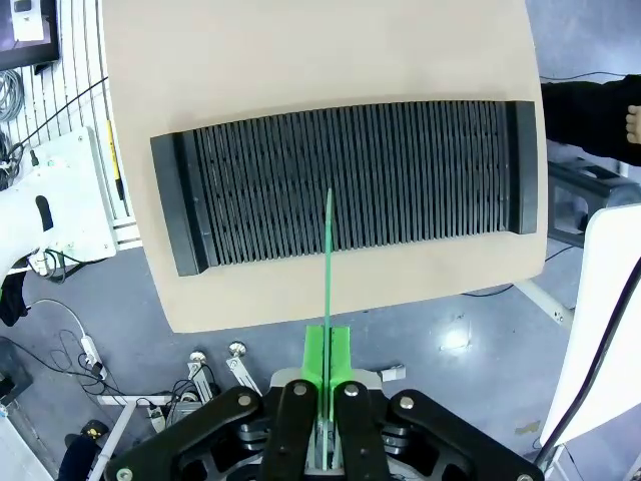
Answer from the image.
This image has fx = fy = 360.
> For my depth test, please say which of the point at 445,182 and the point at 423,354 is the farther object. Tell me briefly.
That would be the point at 423,354.
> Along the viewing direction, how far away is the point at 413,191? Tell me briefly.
Maybe 0.442 m.
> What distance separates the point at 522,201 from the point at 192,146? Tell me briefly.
They're about 0.432 m apart.
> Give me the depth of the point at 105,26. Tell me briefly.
Close to 0.372 m.
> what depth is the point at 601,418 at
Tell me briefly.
The point at 601,418 sits about 0.689 m away.
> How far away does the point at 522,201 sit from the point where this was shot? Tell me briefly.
Roughly 0.428 m.
